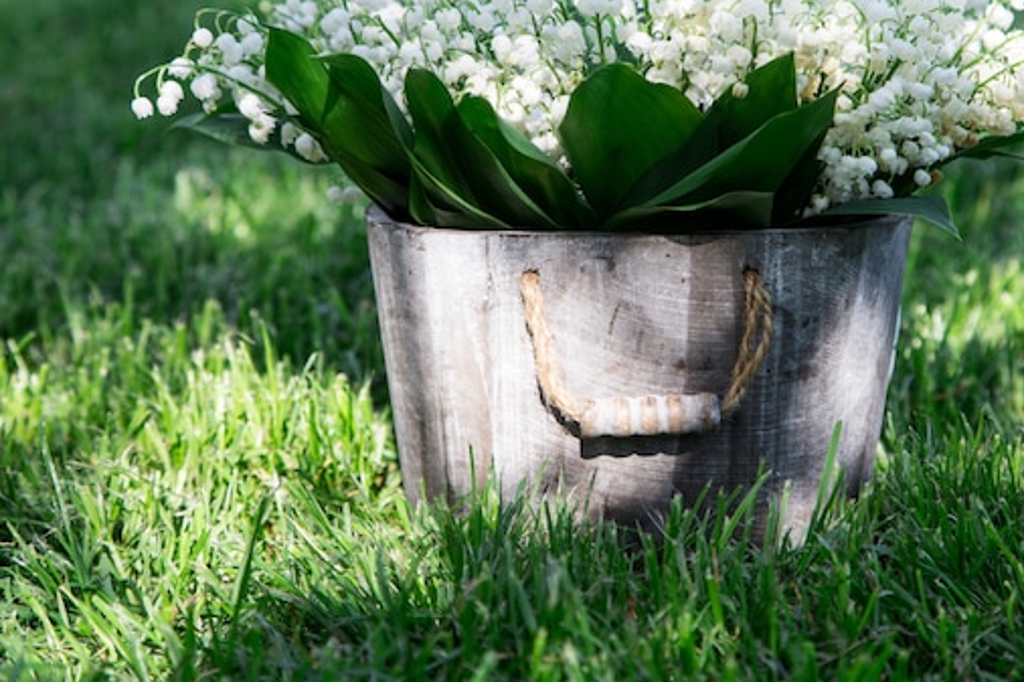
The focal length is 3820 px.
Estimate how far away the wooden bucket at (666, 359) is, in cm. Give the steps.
Opposite edges: (386, 365), (893, 376)
Physical size ~ 24.0 cm
Size in the image = sqrt((893 - 386)**2 + (376 - 365)**2) = 507 px
Depth = focal length * physical size / size in the image = 3820 * 24.0 / 507 = 180.8 cm
